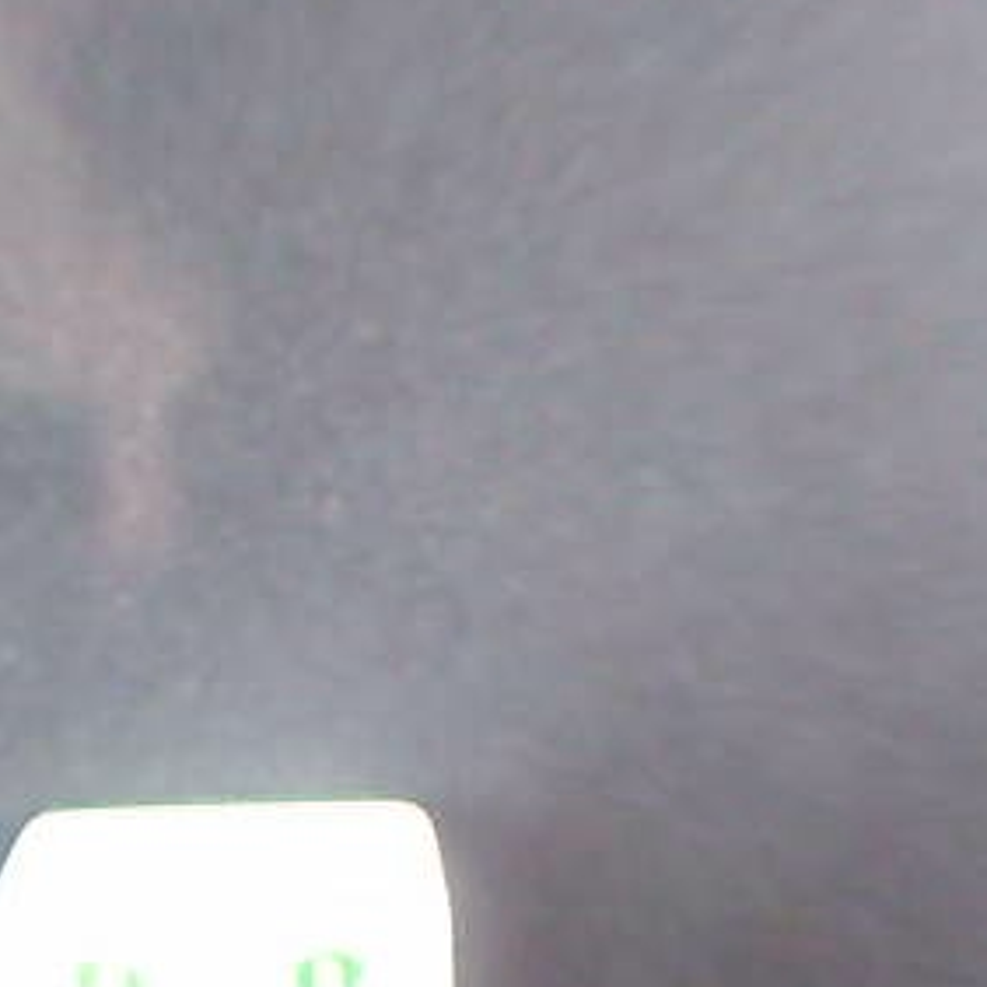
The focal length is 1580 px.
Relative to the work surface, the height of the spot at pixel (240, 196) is zero centimetres.
